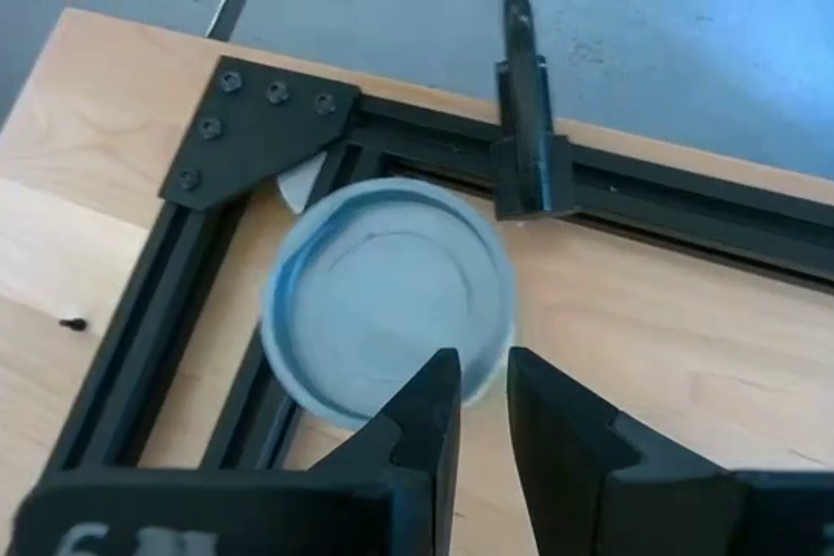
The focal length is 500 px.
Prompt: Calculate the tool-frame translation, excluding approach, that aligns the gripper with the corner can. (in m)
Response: 0.023 m left, then 0.008 m up.

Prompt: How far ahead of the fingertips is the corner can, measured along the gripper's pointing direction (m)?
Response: Around 0.026 m.

